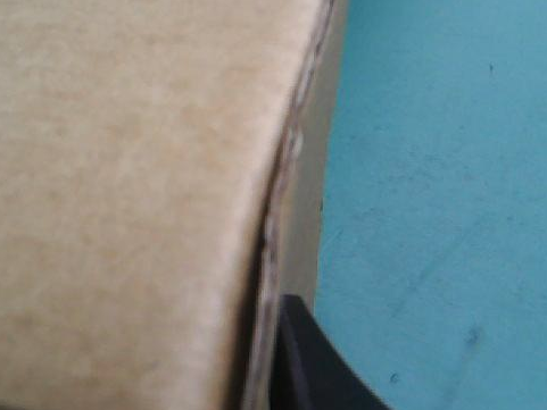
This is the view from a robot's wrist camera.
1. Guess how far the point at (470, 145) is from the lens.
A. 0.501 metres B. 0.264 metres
B.
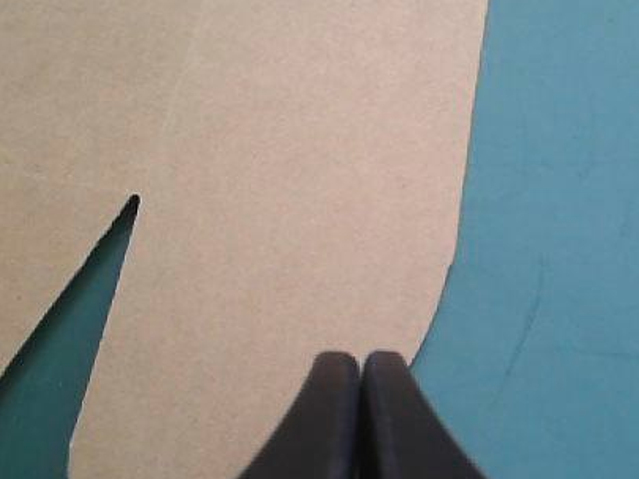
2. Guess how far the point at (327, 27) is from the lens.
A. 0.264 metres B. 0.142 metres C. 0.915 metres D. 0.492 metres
A.
